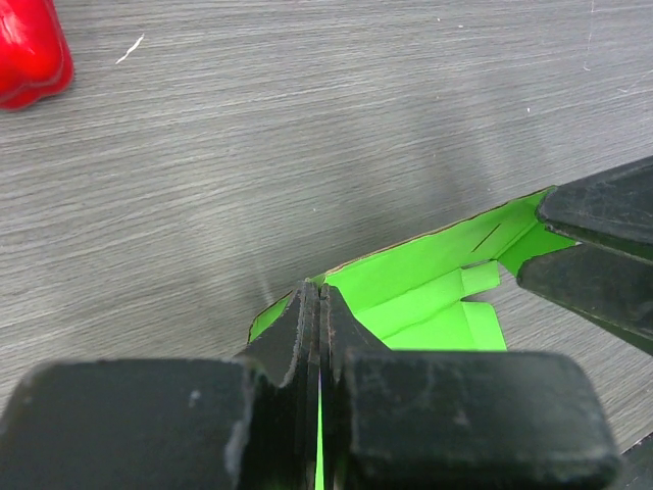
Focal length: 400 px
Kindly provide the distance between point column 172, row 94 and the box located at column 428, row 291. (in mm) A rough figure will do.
202 millimetres.
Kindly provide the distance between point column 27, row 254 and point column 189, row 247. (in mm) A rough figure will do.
79 millimetres.
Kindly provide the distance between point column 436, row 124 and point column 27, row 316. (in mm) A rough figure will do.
288 millimetres.
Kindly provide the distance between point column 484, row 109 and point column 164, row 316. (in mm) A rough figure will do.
285 millimetres.
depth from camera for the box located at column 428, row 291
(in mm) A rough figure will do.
262 millimetres.
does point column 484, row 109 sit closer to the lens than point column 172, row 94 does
No.
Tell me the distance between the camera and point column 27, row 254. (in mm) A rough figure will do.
203 millimetres.
